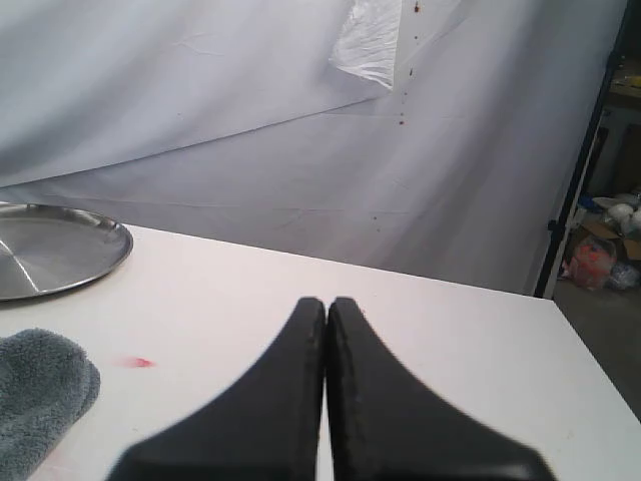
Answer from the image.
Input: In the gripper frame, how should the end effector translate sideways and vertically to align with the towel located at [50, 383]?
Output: Left by 20.5cm / down by 17.6cm.
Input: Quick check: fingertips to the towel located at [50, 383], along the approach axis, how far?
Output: ~21.6cm.
